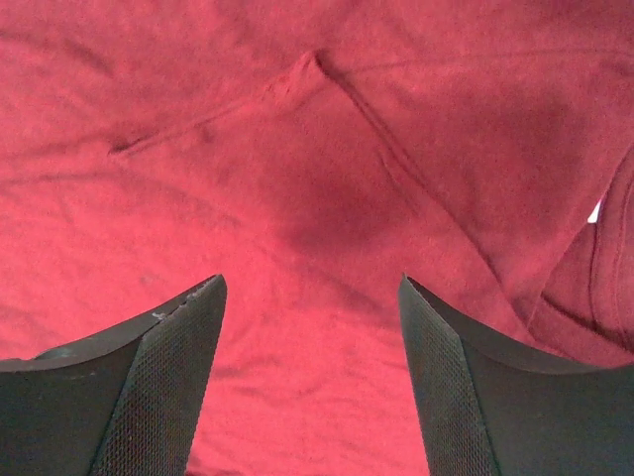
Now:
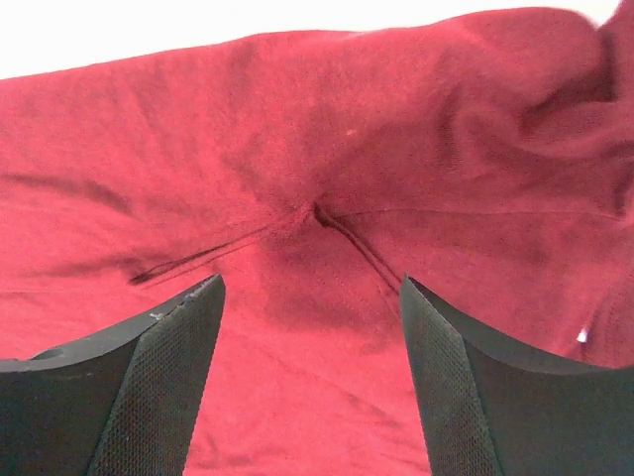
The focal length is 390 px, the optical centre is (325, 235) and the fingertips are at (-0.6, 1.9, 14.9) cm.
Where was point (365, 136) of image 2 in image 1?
out of view
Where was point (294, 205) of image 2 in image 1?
[293, 60]
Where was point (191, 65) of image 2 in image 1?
out of view
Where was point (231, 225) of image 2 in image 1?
[224, 92]
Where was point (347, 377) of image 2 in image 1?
[345, 270]
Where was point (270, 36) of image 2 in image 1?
out of view
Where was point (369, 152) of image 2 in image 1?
out of view
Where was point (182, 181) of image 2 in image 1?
[170, 37]
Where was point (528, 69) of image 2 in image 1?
out of view
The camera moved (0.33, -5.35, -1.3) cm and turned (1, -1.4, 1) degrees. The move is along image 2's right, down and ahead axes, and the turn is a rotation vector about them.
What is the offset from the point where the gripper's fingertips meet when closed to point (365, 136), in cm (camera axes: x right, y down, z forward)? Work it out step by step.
Same point in image 1: out of view, so can't triangulate
Estimated depth ~ 15.4 cm
Right of the camera = (x - centre x) * depth / focal length = (365 - 325) * 15.4 / 390 = 1.6 cm
Down from the camera = (y - centre y) * depth / focal length = (136 - 235) * 15.4 / 390 = -3.9 cm
Offset = (right, down, depth) - fingertips = (1.6, -3.9, 15.4) - (-0.6, 1.9, 14.9) = (2.2, -5.8, 0.5) cm
Between the fingers? no
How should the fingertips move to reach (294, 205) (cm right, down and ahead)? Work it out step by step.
Same point in image 1: (293, 60)
Lens distortion: small
Without the rotation = (293, 60) rotated by (-1, 1.4, -1) degrees = (300, 69)
Disparity in y = 69 - 205 = -136 px
Pixels from centre = 69 - 235 = -166 px
Depth = (focal length * move down - pixels from centre * move ahead) / disparity = (390 * (-5.35) - (-166) * (-1.3)) / (-136) = (-2086.5 - 215.8) / (-136) = -2302.3 / (-136) = 16.9 cm
Right of the camera = (x - centre x) * depth / focal length = (294 - 325) * 16.9 / 390 = -1.3 cm
Down from the camera = (y - centre y) * depth / focal length = (205 - 235) * 16.9 / 390 = -1.3 cm
Offset = (right, down, depth) - fingertips = (-1.3, -1.3, 16.9) - (-0.6, 1.9, 14.9) = (-0.7, -3.2, 2.0) cm
Between the fingers? no
